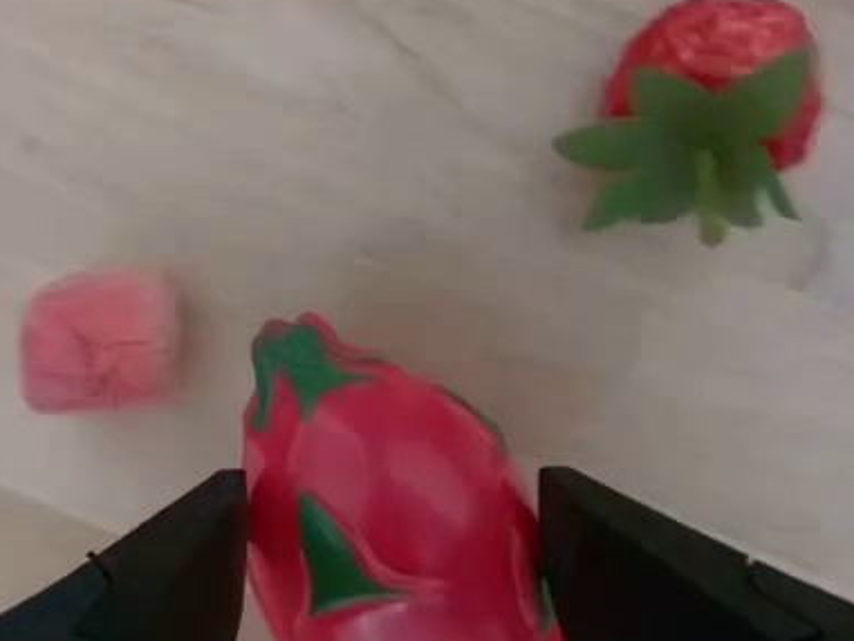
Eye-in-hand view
Input: Cutting the photo along a vertical line between the dragon fruit at (272, 525) and the strawberry at (704, 90), which half, right or left, would the dragon fruit at (272, 525) end up in?
Output: left
Input: Sweeping the strawberry at (704, 90) away from the dragon fruit at (272, 525) means moving it which way in the image, left or right?
Output: right
